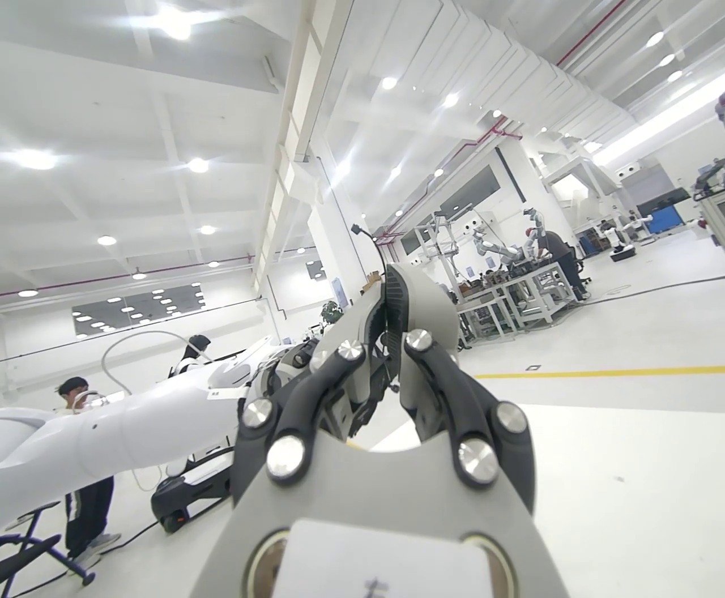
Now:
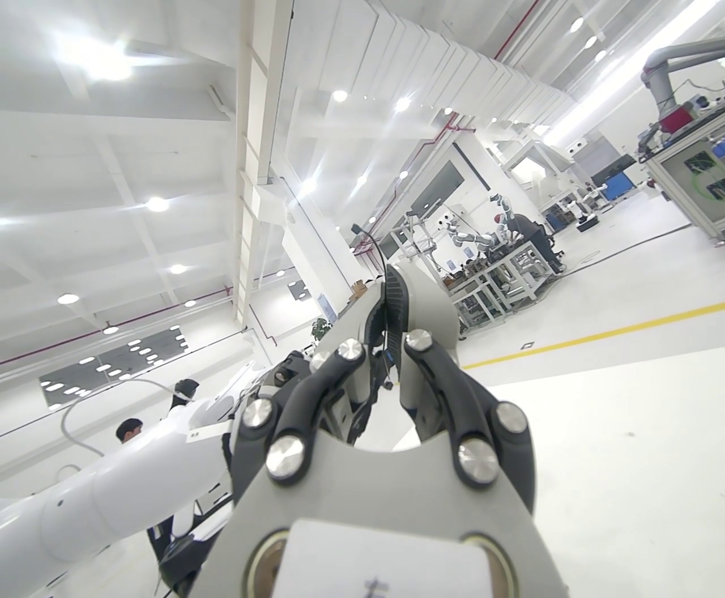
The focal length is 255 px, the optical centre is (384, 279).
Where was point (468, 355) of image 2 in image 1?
[472, 366]
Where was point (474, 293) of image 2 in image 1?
[489, 305]
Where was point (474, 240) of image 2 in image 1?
[499, 251]
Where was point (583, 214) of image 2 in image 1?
[620, 243]
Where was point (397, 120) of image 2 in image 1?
[443, 116]
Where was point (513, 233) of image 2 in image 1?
[542, 251]
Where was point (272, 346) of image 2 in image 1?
[282, 319]
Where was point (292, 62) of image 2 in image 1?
[348, 43]
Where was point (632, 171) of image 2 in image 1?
[683, 207]
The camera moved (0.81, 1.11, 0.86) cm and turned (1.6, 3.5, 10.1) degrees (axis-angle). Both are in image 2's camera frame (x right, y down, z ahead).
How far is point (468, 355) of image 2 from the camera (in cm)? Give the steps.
Match in image 1: (472, 366)
Lens distortion: small
With the camera's turn undone = (472, 366) rotated by (-1.6, -3.5, -10.1) degrees = (470, 357)
Shift in x = 470 − 468 = 2 px, too small to triangulate
Estimated depth ≈ 330.6 cm
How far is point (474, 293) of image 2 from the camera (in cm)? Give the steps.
Match in image 1: (489, 305)
Lens distortion: small
With the camera's turn undone = (489, 305) rotated by (-1.6, -3.5, -10.1) degrees = (475, 294)
Shift in x = 475 − 474 = 1 px, too small to triangulate
Estimated depth ≈ 399.9 cm
